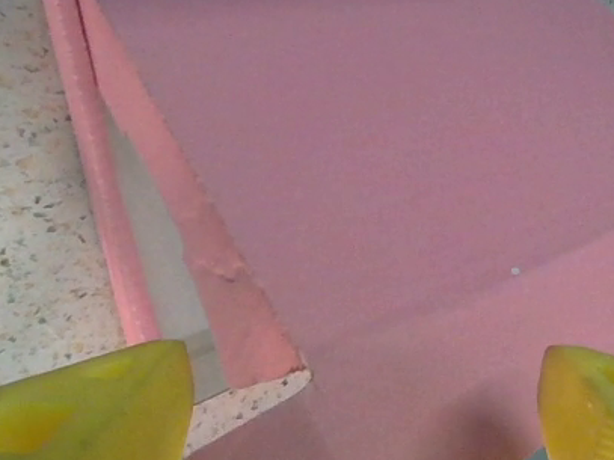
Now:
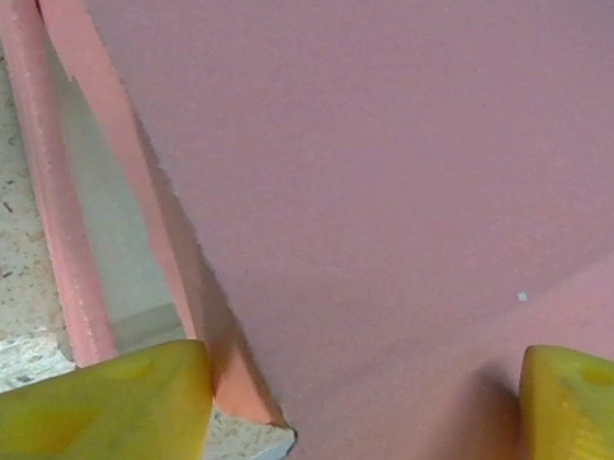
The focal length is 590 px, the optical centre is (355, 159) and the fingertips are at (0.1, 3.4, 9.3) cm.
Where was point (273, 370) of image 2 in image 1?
[293, 325]
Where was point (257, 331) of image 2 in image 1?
[279, 296]
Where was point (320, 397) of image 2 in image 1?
[334, 345]
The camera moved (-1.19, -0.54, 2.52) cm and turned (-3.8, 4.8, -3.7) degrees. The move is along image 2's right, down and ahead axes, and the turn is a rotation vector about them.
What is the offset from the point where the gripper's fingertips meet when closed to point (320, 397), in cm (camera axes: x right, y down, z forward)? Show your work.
Match in image 1: (334, 345)
Lens distortion: small
Without the rotation = (334, 345) rotated by (3.8, -4.8, 3.7) degrees = (274, 301)
Disparity in y = 301 - 397 = -96 px
Pixels from centre = 301 - 159 = 142 px
Depth = (focal length × move down - pixels from centre × move ahead) / disparity = (590 × (-0.54) - 142 × 2.52) / (-96) = (-318.6 - 357.84) / (-96) = -676.44 / (-96) = 7.0 cm
Right of the camera = (x - centre x) × depth / focal length = (320 - 355) × 7.0 / 590 = -0.4 cm
Down from the camera = (y - centre y) × depth / focal length = (397 - 159) × 7.0 / 590 = 2.8 cm
Offset = (right, down, depth) - fingertips = (-0.4, 2.8, 7.0) - (0.1, 3.4, 9.3) = (-0.5, -0.6, -2.3) cm
Between the fingers? maybe
